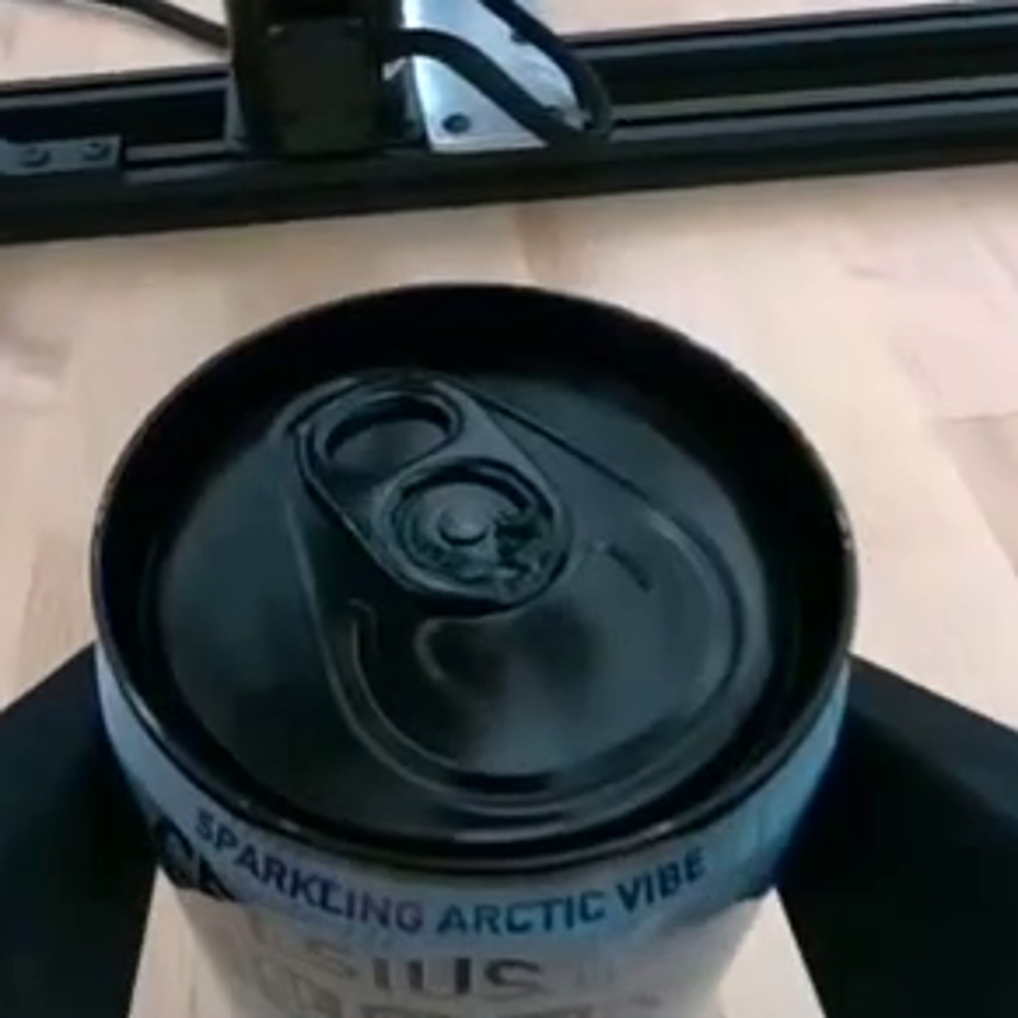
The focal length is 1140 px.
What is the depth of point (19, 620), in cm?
27.9
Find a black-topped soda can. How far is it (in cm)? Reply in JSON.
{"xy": [477, 557], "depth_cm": 8.1}
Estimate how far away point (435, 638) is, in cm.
7.8
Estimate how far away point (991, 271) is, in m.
0.349
